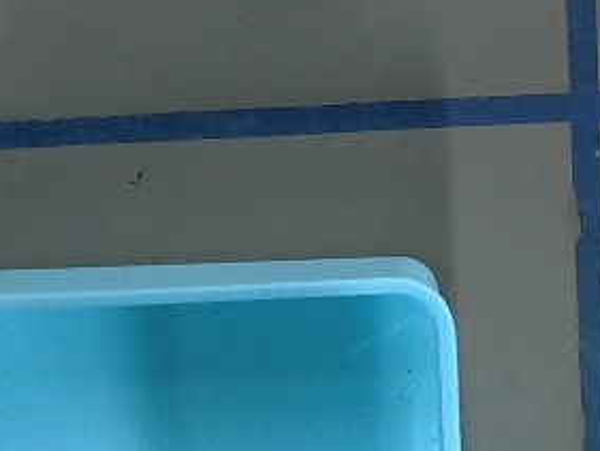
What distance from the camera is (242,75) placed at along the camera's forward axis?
14.42 inches

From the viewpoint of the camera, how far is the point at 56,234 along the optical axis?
15.16 inches

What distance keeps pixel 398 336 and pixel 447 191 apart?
0.056m

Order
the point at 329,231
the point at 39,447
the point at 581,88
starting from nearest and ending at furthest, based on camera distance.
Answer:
the point at 581,88 < the point at 329,231 < the point at 39,447

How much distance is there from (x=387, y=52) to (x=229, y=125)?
64 millimetres

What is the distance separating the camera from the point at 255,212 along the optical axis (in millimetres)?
370

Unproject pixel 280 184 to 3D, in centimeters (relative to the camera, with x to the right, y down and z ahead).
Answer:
(-0.7, -1.5, 36.7)

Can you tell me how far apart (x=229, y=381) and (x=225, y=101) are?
0.103 m

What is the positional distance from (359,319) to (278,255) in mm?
38

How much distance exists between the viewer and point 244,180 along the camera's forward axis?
1.213 ft

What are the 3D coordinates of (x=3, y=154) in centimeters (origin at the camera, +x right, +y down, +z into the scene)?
(-10.9, -2.7, 38.6)

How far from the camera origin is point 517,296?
35.5cm

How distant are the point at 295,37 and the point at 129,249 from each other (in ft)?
0.327

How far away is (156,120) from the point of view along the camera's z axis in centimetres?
37.4

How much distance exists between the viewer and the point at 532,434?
1.178 ft

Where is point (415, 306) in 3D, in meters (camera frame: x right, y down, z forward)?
(0.042, 0.030, 0.362)

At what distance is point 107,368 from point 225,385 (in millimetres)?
44

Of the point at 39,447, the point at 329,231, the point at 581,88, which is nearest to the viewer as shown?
the point at 581,88

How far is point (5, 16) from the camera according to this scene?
38.1 cm

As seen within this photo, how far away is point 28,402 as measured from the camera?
39.1cm

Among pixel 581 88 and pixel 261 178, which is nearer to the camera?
pixel 581 88

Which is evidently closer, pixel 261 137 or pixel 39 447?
pixel 261 137
